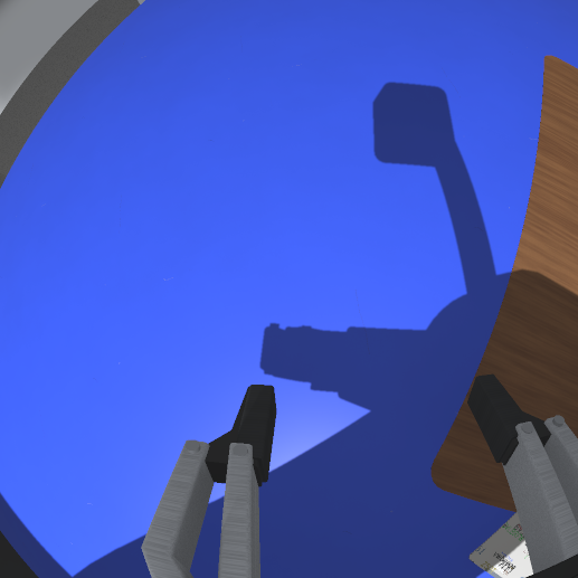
- The spot at pixel [17, 409] sideways from the fingers: how far in millimeters?
= 266 left
- In the approach direction, what's the distance between the fingertips and the spot at pixel [17, 409] in millimeters? Number only.
= 23
- Work out how far left or right the spot at pixel [422, 274] is from the claw. In millimeters, please.
= 28 right
- How much farther forward along the tool axis is the spot at pixel [422, 274] than the fingertips in millimeters? Number only.
= 52
